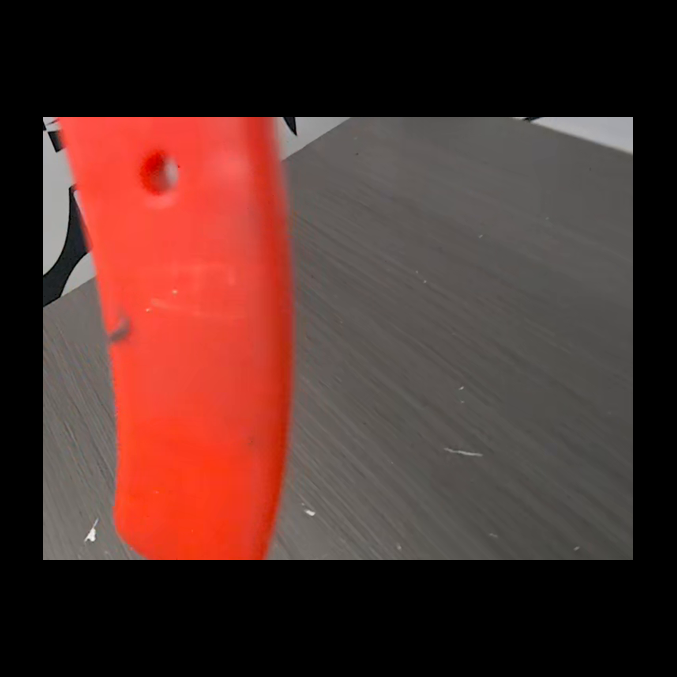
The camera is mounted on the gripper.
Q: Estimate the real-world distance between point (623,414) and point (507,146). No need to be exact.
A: From point (623,414) to point (507,146) it is 13 inches.
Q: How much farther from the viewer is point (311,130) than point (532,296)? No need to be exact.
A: The depth gap between point (532,296) and the farther point (311,130) is 12 inches.
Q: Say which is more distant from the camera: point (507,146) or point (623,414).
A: Between point (507,146) and point (623,414), the greater distance from the camera belongs to point (507,146).
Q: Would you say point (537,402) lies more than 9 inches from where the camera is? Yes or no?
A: yes
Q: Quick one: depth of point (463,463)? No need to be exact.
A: As far as I can tell, point (463,463) is 17 inches from the camera.
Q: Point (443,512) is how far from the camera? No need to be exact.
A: The camera is separated from point (443,512) by 16 inches.
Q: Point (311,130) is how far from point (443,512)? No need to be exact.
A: Straight-line distance, point (443,512) to point (311,130): 23 inches.
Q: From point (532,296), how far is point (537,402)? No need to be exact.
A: Between point (532,296) and point (537,402), the distance is 4 inches.
